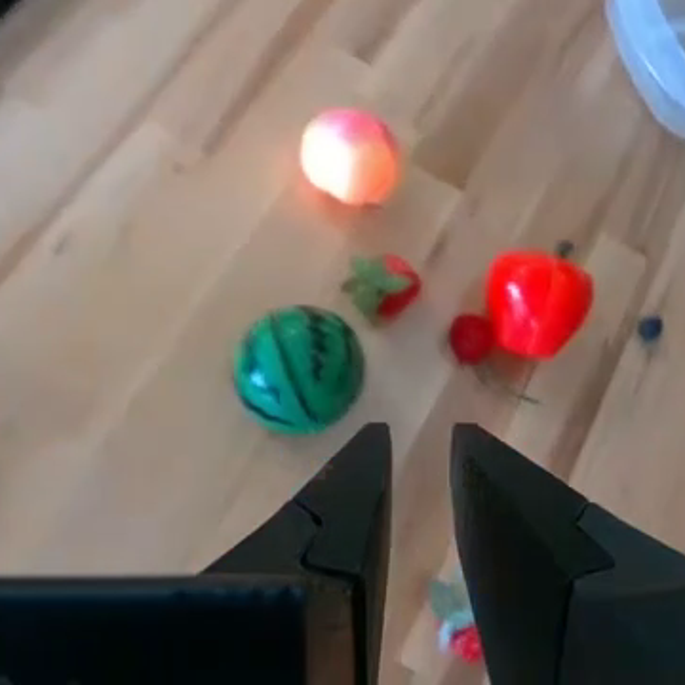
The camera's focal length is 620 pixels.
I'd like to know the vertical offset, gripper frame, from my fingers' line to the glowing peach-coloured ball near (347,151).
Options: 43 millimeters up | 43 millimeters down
43 millimeters up
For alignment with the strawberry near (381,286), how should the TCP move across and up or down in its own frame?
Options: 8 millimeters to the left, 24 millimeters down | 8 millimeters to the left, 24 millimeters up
8 millimeters to the left, 24 millimeters down
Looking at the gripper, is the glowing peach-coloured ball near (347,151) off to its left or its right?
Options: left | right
left
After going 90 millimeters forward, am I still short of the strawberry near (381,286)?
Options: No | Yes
Yes
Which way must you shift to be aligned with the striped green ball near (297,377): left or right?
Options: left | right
left
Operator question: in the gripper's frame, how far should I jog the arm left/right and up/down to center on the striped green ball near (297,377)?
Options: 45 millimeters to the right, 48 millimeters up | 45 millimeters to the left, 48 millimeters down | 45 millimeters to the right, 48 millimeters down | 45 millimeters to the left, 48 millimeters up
45 millimeters to the left, 48 millimeters down
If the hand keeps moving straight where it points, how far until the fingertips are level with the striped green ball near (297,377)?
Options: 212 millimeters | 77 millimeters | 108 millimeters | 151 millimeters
151 millimeters
